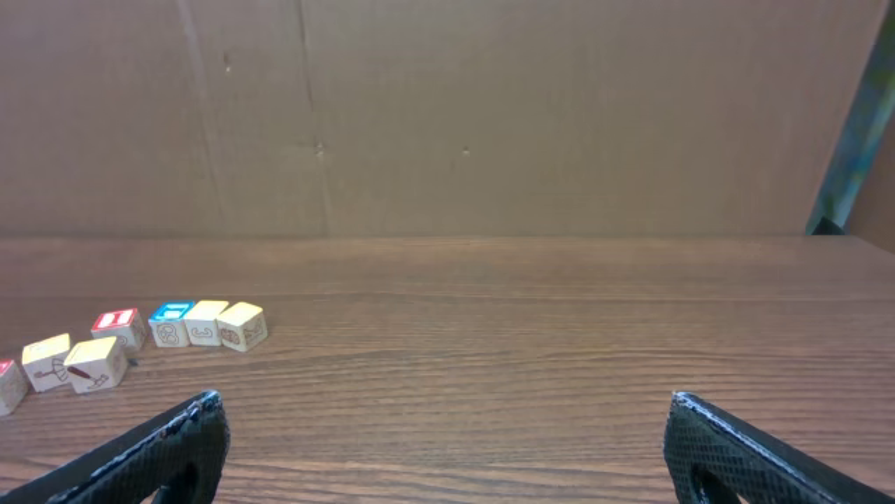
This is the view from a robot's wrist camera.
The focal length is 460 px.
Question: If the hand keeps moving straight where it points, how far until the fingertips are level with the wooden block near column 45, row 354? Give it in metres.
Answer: 0.217 metres

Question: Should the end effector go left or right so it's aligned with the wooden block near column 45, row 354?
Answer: left

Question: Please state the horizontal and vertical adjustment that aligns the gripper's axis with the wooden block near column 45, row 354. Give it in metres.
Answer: 0.319 metres to the left, 0.153 metres down

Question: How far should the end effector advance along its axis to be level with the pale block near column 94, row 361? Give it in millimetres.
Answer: 212 millimetres

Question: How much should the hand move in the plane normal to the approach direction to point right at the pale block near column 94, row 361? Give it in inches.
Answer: 10.9 inches to the left, 6.2 inches down

